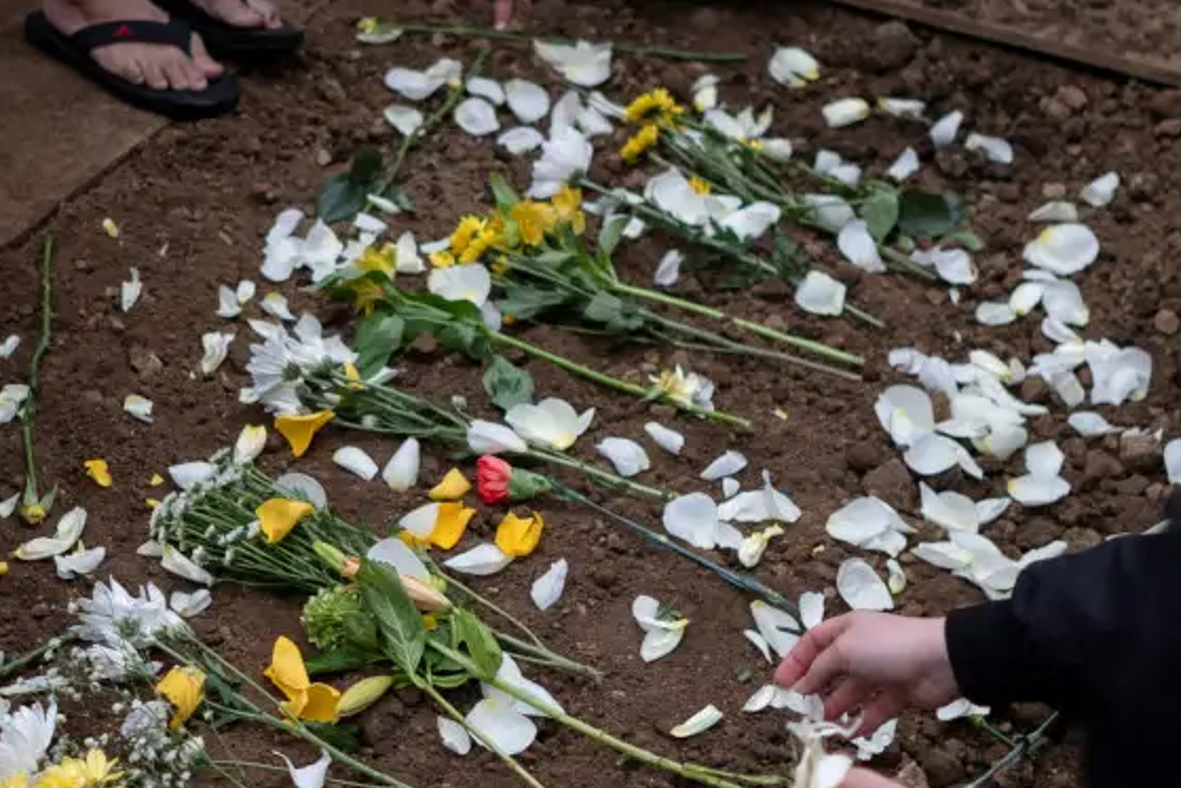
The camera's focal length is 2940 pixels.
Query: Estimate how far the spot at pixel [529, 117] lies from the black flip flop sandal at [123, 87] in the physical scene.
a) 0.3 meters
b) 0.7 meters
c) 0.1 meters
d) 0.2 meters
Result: a) 0.3 meters
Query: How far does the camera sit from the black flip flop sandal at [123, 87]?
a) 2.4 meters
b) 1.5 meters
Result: a) 2.4 meters
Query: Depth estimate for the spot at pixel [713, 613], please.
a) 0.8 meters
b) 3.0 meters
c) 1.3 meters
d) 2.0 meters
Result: d) 2.0 meters
